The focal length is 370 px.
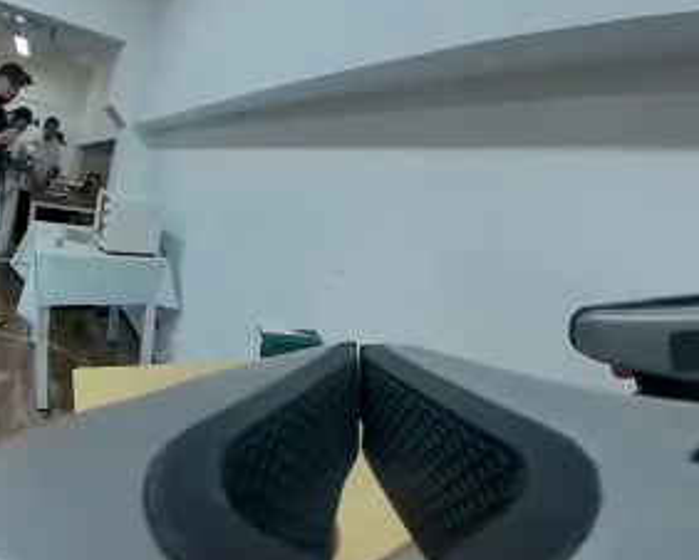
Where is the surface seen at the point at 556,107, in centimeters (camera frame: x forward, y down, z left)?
(59.0, -30.0, -39.2)

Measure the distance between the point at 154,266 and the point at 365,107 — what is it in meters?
1.304

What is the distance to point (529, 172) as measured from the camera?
64.4 cm

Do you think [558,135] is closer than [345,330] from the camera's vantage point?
Yes

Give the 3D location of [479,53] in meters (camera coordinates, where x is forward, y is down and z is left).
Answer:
(0.566, -0.396, -0.241)

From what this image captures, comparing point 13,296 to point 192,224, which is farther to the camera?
point 13,296

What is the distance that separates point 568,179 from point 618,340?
555 mm

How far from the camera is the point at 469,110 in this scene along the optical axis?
28.23 inches

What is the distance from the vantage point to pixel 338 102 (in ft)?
3.288

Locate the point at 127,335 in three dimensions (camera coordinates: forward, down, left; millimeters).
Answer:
(2444, 449, 1504)

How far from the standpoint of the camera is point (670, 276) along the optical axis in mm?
496

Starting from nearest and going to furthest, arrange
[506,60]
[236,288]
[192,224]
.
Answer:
[506,60] → [236,288] → [192,224]

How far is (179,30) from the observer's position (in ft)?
5.663

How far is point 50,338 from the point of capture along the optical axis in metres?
2.094

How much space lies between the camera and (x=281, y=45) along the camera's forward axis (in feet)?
3.109

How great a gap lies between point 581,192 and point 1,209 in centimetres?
441.9

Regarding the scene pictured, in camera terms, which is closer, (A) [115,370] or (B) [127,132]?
(A) [115,370]

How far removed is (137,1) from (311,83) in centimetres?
249.6

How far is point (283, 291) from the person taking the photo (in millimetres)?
1203

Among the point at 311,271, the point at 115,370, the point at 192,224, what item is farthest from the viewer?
the point at 192,224

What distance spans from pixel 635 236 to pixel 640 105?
0.223 m

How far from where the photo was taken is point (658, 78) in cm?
45.5

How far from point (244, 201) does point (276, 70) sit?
0.561 meters
